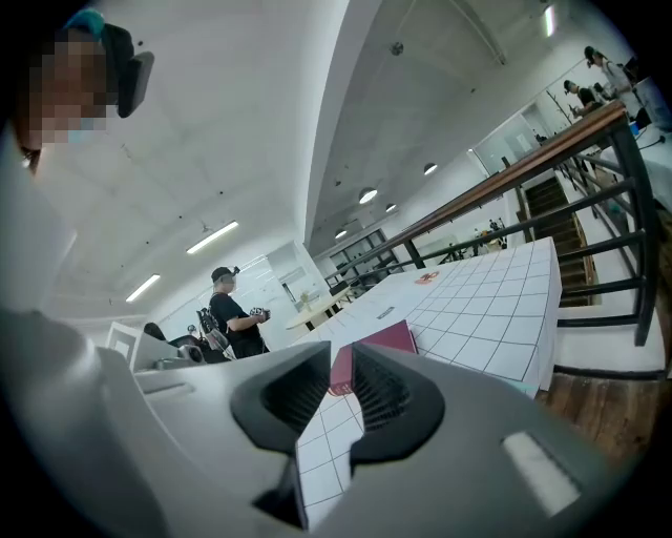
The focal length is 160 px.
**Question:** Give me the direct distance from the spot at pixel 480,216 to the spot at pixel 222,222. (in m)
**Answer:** 7.78 m

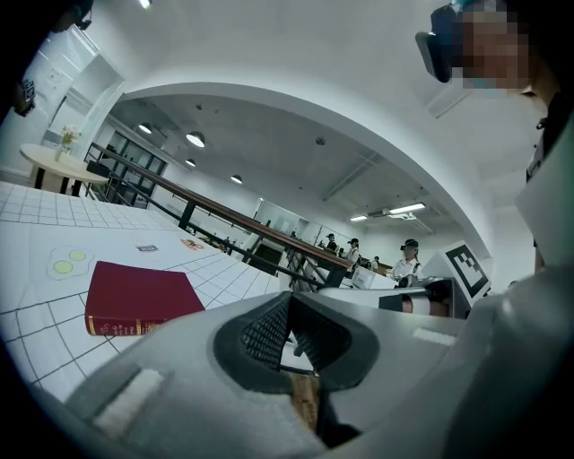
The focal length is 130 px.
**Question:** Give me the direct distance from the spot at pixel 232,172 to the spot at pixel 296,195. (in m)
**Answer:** 2.78 m

